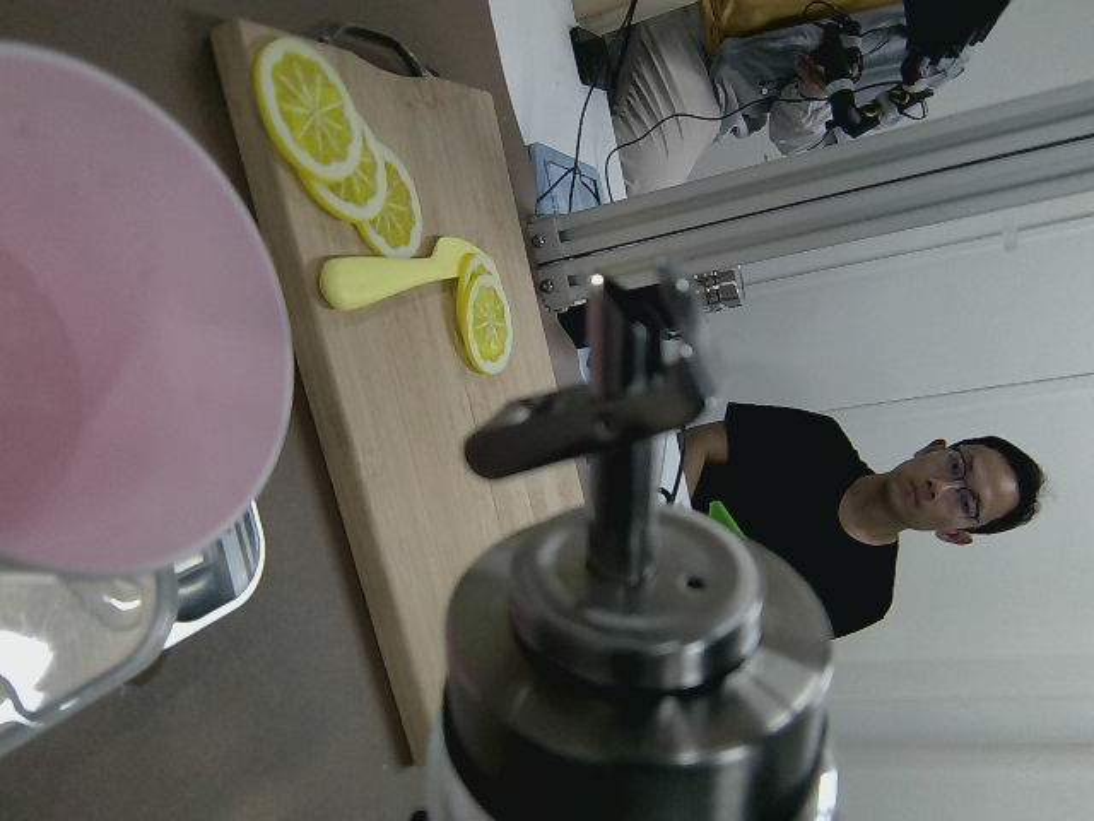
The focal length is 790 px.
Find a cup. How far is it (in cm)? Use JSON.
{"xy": [105, 342], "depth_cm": 16.2}
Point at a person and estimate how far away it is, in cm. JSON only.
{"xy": [891, 515], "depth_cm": 150.6}
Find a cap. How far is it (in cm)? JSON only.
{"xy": [623, 618], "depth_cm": 16.8}
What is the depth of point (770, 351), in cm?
241.3
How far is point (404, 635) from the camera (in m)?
0.352
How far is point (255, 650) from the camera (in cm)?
29.2
